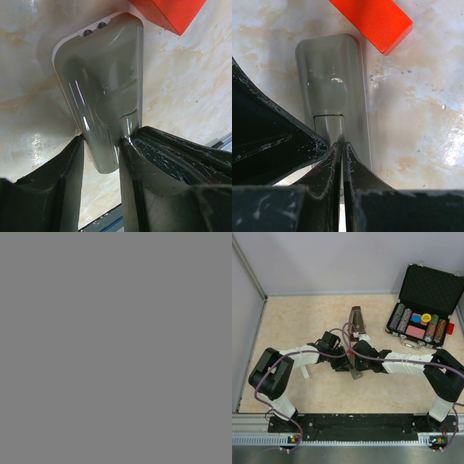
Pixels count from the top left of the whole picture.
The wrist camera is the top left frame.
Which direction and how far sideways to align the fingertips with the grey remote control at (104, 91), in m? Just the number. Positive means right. 0.002
